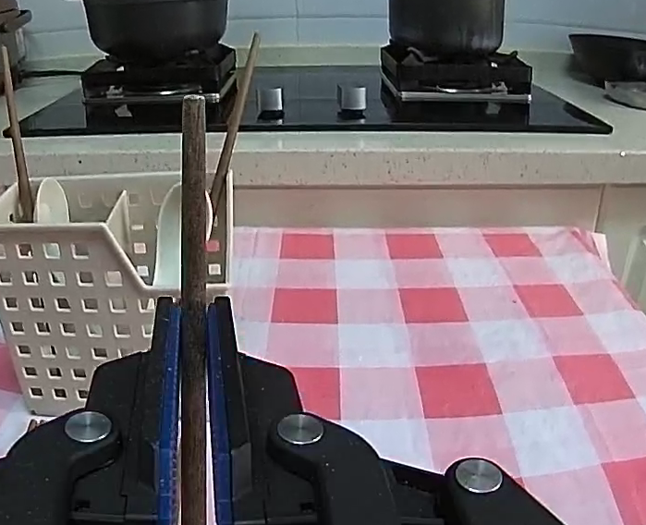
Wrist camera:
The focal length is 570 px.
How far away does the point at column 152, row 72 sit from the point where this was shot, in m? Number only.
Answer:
0.769
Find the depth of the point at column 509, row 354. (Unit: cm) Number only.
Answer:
43.4
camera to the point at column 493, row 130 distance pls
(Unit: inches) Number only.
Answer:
26.0
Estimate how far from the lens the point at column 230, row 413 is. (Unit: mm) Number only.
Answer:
84
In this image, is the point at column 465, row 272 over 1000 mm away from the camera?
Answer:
No
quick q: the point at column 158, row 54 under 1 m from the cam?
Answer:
Yes
